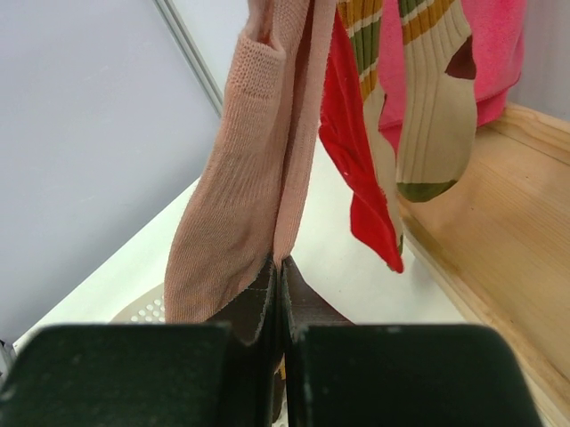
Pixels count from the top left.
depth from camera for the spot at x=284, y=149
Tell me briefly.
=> Close to 134 millimeters.
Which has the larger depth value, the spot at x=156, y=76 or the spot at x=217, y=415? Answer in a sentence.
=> The spot at x=156, y=76 is the more distant one.
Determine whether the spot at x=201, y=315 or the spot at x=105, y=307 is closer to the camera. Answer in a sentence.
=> The spot at x=201, y=315 is closer to the camera.
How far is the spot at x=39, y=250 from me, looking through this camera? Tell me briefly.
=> Roughly 718 millimeters from the viewpoint.
